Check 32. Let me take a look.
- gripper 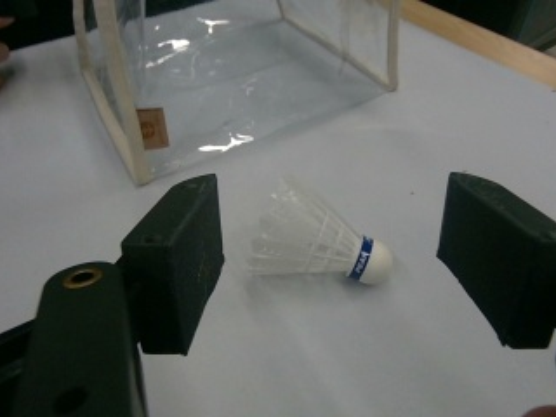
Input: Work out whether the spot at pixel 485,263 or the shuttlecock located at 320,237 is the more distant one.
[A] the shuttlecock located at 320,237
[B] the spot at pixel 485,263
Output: [A] the shuttlecock located at 320,237
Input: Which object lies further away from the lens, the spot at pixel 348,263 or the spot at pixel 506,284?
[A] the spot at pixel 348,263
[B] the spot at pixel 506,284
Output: [A] the spot at pixel 348,263
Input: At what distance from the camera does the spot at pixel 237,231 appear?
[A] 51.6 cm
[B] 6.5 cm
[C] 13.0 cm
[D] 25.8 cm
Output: [D] 25.8 cm
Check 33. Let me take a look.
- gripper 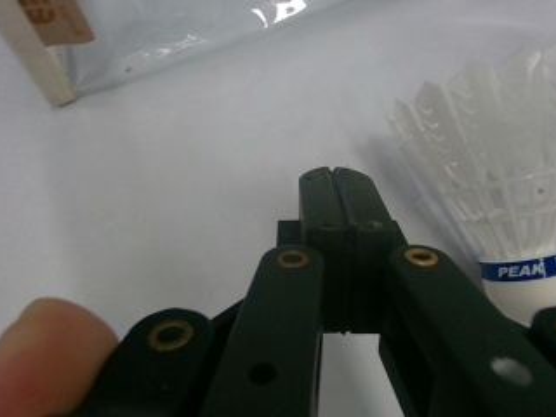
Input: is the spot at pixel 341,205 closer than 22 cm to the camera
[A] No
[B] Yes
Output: [B] Yes
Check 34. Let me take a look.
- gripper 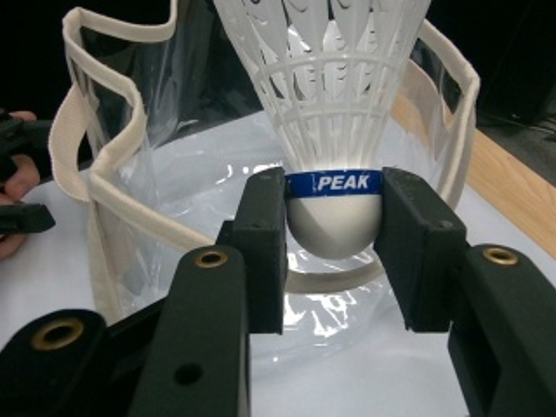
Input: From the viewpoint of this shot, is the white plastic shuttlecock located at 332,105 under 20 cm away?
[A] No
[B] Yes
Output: [B] Yes
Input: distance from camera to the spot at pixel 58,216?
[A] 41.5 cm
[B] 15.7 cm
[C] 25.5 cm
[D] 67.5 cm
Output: [A] 41.5 cm
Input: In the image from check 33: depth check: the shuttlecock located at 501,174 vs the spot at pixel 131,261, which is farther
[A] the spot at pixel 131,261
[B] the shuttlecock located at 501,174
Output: [A] the spot at pixel 131,261
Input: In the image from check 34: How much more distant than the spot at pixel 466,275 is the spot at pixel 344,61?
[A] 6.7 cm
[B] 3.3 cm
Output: [B] 3.3 cm
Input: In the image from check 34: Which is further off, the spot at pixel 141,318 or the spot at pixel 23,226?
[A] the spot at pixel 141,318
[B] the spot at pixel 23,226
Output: [B] the spot at pixel 23,226
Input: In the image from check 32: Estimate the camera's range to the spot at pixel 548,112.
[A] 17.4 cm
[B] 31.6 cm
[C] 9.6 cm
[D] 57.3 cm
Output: [B] 31.6 cm
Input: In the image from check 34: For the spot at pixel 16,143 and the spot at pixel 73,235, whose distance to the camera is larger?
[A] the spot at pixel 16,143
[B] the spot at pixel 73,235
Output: [B] the spot at pixel 73,235
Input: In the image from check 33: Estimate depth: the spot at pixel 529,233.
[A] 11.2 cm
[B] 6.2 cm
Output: [A] 11.2 cm
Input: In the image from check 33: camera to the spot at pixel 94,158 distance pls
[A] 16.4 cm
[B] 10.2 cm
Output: [A] 16.4 cm
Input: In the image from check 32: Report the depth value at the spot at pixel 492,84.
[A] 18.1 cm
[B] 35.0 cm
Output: [B] 35.0 cm
